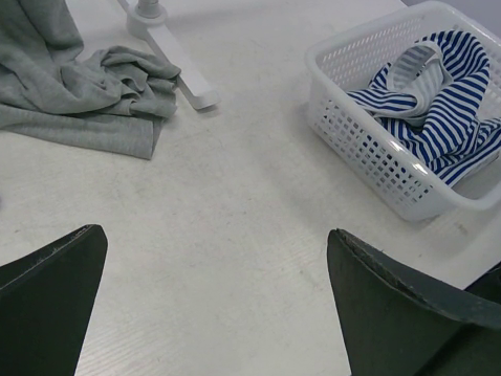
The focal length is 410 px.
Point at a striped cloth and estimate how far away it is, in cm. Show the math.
Pixel: (425, 97)
Edge pixels: (403, 53), (484, 164)
Apparent size = √((484 − 403)² + (164 − 53)²) = 137 px
Real size ≈ 17.6 cm
Depth = focal length × real size / apparent size = 410 × 17.6 / 137 = 52.7 cm
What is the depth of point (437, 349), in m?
0.071
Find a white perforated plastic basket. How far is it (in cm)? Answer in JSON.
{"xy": [343, 63], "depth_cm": 54.7}
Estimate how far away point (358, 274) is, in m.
0.114
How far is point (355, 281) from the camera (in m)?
0.117
